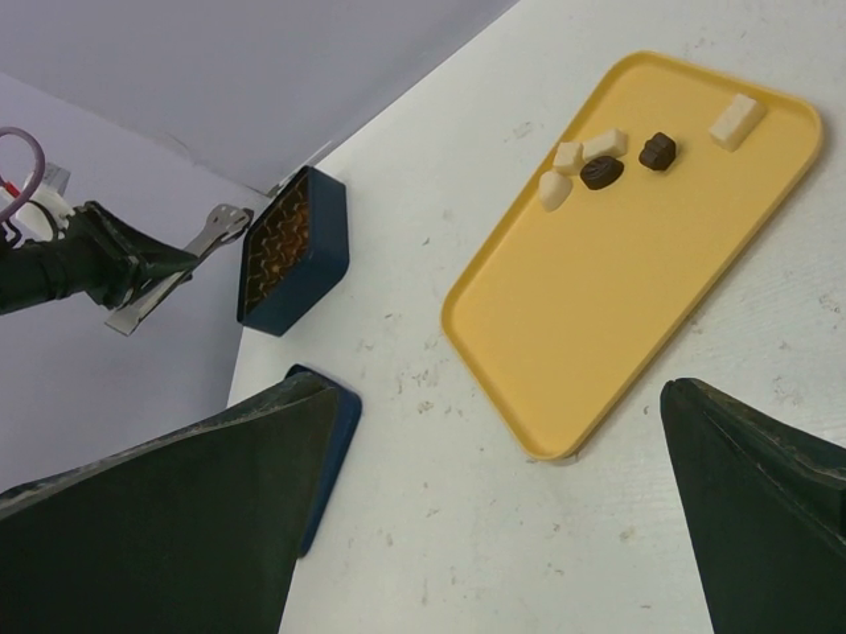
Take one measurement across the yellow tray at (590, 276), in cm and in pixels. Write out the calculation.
Actual size ~ 30.8 cm
Edge pixels: (488, 394), (739, 81)
Size in pixels = sqrt((739 - 488)**2 + (394 - 81)**2) = 401 px
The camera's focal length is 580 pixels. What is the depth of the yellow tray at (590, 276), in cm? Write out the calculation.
Depth = focal length * actual size / size in pixels = 580 * 30.8 / 401 = 44.5 cm
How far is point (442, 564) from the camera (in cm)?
46.4
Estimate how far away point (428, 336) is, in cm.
57.8
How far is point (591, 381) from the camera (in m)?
0.421
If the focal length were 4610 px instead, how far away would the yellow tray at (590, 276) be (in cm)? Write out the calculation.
Depth = focal length * actual size / size in pixels = 4610 * 30.8 / 401 = 354.1 cm
